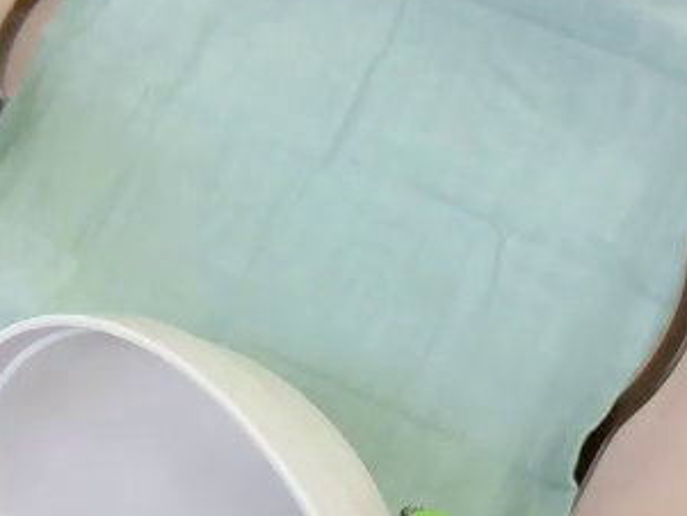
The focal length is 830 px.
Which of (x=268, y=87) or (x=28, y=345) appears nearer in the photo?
(x=28, y=345)

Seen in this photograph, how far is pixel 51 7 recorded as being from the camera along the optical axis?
18.65 inches

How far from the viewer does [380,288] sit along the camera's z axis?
42.0 cm

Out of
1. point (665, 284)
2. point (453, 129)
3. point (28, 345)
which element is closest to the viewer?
point (28, 345)

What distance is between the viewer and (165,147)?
0.46 m

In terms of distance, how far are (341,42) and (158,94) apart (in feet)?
0.35

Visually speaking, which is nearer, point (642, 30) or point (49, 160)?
point (642, 30)

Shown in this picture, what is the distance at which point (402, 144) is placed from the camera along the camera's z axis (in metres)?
0.43

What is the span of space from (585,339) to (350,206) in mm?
137

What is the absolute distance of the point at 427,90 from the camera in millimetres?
435

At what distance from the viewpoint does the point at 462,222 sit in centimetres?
41.6

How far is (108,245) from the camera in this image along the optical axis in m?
0.45

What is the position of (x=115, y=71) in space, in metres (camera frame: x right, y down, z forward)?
(-0.134, -0.110, 0.469)

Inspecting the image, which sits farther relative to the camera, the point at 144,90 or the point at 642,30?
the point at 144,90

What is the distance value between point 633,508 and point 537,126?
202mm

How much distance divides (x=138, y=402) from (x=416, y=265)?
268 millimetres

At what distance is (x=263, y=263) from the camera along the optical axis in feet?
1.43

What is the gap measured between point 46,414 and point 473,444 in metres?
0.27

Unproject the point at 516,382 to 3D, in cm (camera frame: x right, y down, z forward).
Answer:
(8.5, 6.1, 39.9)

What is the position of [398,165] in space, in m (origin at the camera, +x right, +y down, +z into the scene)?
(0.028, -0.048, 0.429)

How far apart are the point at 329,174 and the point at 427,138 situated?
0.06 metres

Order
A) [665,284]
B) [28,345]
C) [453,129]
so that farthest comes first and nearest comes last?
[453,129] → [665,284] → [28,345]

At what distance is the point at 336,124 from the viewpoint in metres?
0.44
